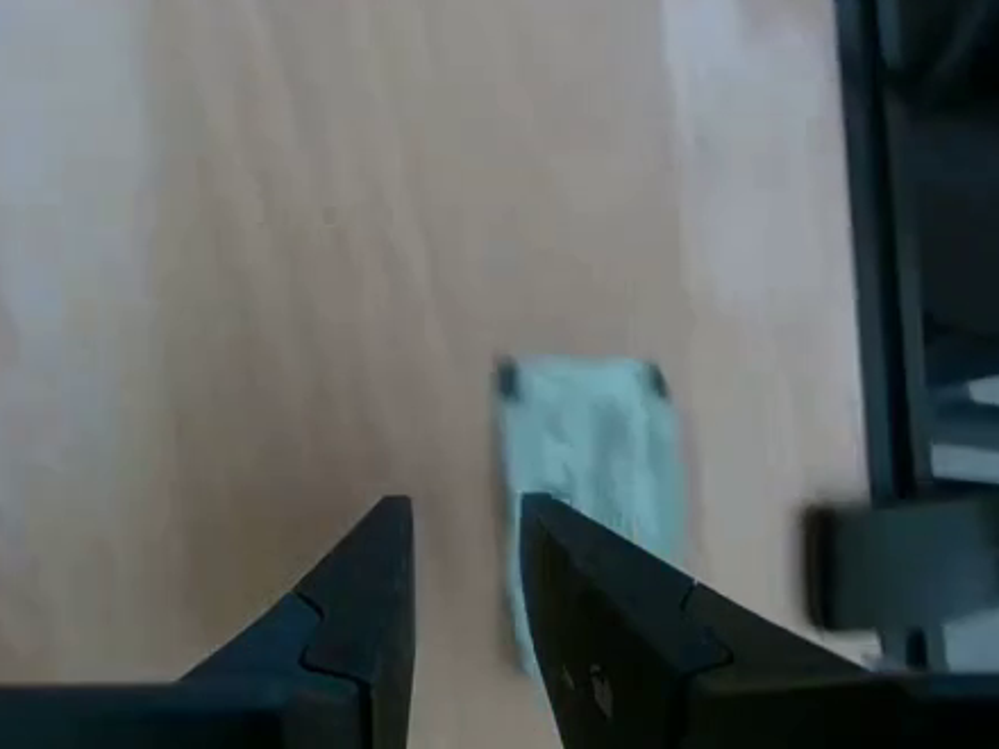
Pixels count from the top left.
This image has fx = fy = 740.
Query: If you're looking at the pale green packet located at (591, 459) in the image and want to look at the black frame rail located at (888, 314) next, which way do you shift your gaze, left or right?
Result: right
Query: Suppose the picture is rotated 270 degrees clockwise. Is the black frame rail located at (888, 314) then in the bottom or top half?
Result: top
